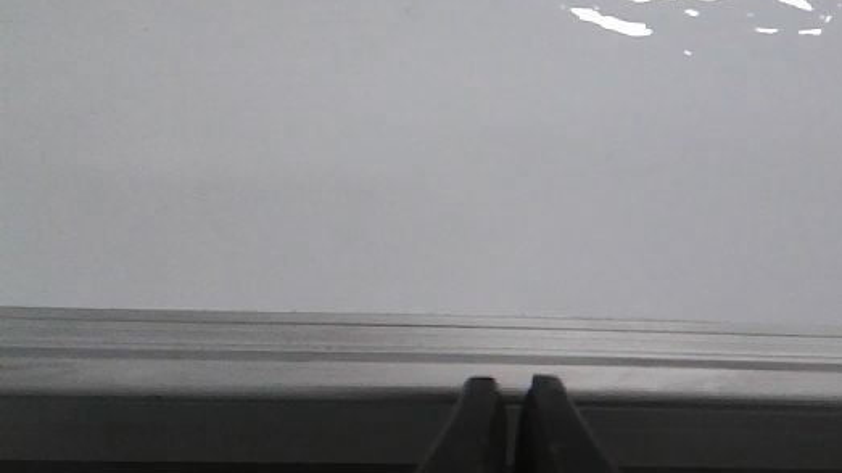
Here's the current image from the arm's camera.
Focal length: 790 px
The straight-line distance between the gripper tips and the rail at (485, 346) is 6.8 cm.
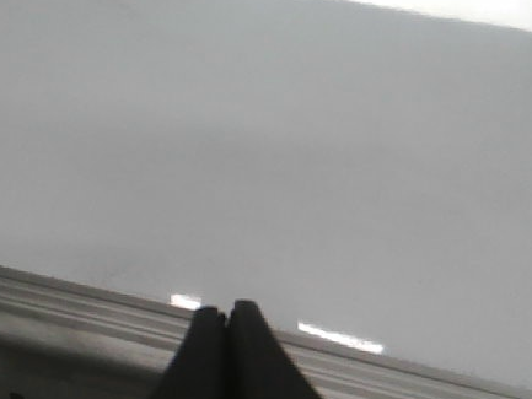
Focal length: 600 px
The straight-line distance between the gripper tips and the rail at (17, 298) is 8.8 cm.
